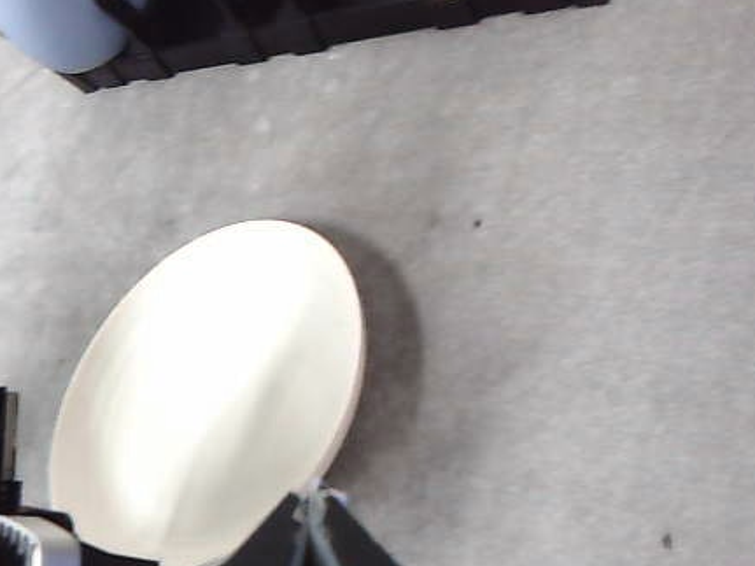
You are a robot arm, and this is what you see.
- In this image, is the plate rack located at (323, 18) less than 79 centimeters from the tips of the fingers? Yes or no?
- yes
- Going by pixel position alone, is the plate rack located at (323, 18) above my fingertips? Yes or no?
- yes
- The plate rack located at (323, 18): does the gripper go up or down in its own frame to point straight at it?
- up
